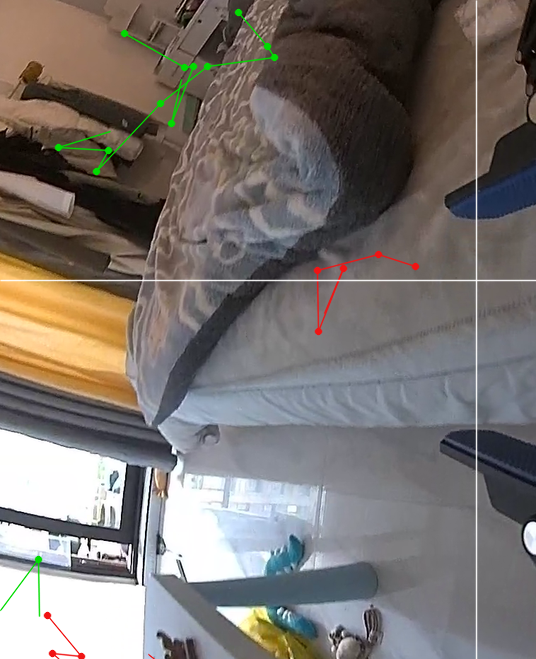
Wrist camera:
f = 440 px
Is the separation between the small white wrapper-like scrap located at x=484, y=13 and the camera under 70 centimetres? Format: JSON {"result": true}
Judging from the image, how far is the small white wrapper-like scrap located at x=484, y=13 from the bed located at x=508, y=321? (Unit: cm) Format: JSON {"result_cm": 28.4}
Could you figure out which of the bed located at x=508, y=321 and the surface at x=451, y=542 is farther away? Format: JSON {"result": "surface at x=451, y=542"}
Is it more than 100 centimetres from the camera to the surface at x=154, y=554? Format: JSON {"result": true}
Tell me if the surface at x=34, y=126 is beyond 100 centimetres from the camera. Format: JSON {"result": true}
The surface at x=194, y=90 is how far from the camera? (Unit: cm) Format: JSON {"result_cm": 225.8}
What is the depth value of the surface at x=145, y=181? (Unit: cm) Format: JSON {"result_cm": 206.7}
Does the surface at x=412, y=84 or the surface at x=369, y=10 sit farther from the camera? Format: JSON {"result": "surface at x=412, y=84"}
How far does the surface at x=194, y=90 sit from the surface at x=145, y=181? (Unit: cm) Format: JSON {"result_cm": 69.5}
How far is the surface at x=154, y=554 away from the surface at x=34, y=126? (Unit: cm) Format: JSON {"result_cm": 201.8}
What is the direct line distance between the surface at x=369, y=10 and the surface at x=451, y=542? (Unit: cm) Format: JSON {"result_cm": 78.7}
